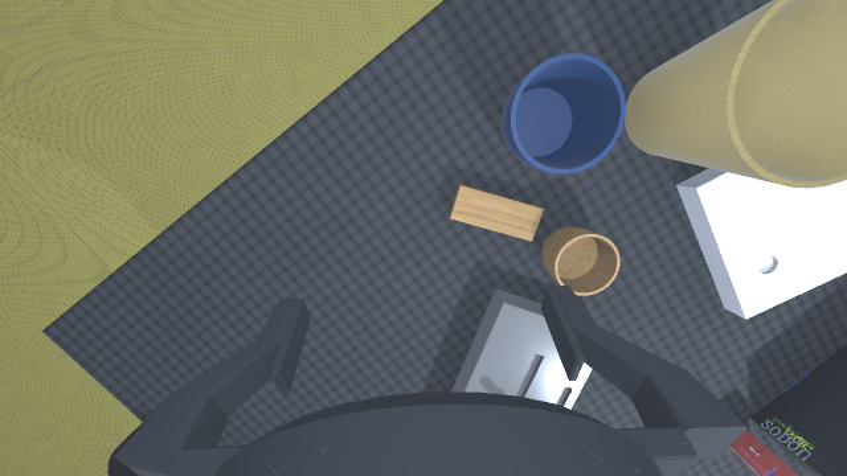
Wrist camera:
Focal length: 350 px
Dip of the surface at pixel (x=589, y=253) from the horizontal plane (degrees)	1°
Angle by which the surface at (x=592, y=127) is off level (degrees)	83°
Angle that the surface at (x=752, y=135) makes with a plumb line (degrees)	8°
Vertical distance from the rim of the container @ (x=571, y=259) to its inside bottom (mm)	26 millimetres
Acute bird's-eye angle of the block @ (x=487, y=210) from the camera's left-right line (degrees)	16°
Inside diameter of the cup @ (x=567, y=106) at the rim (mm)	61 millimetres
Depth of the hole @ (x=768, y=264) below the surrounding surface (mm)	4 millimetres
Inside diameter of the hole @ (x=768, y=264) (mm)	15 millimetres
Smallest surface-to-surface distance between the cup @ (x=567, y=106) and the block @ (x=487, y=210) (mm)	28 millimetres
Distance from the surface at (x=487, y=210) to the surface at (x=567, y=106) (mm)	93 millimetres
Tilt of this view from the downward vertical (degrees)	14°
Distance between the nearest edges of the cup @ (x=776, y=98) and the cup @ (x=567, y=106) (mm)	23 millimetres
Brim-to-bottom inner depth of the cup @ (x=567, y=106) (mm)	52 millimetres
